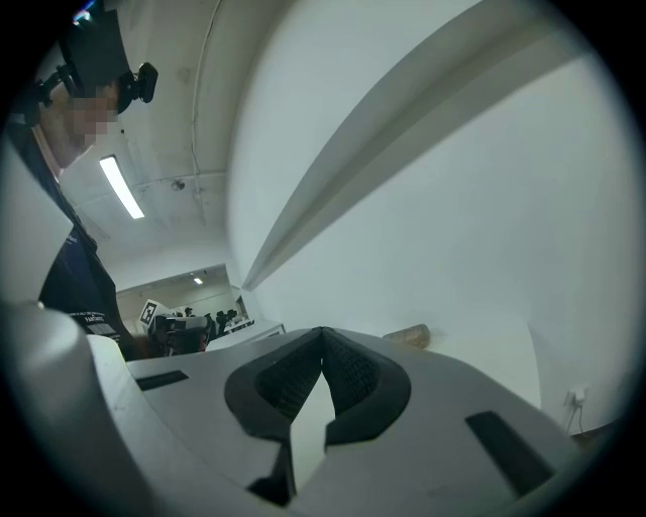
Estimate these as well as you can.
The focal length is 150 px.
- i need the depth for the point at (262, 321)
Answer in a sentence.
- Its depth is about 2.57 m.
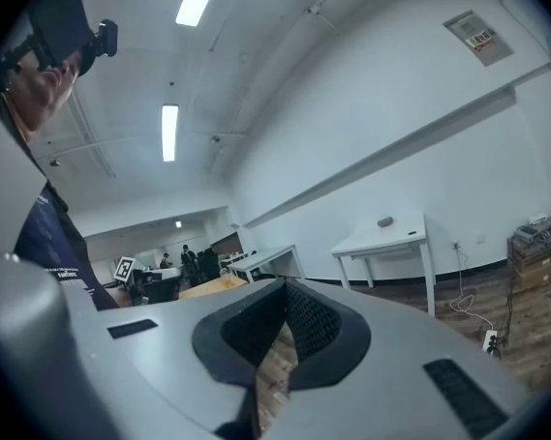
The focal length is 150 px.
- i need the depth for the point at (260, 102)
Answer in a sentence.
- Its depth is about 2.14 m.
